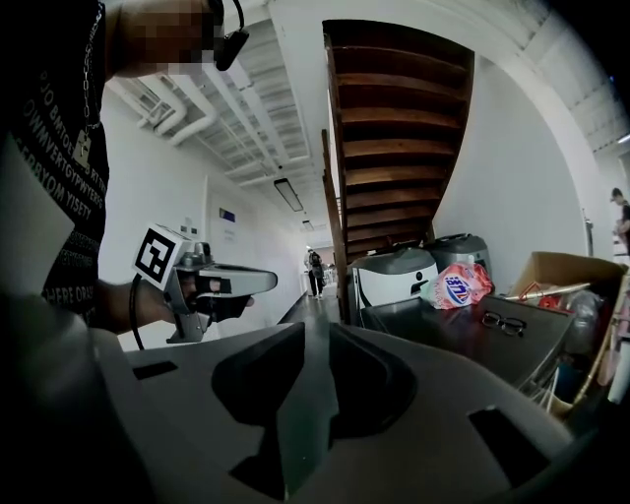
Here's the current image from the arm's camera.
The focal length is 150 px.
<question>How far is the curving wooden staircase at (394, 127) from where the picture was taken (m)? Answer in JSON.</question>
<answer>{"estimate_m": 0.94}</answer>
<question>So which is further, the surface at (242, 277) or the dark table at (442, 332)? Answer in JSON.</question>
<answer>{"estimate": "dark table at (442, 332)"}</answer>
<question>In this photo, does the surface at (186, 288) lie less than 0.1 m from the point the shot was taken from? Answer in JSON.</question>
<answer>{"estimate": false}</answer>
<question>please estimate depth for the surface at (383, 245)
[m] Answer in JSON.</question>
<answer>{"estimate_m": 2.08}</answer>
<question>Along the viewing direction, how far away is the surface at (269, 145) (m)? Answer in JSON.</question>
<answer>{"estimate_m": 1.52}</answer>
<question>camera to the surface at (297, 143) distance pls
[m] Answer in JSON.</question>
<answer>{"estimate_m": 1.63}</answer>
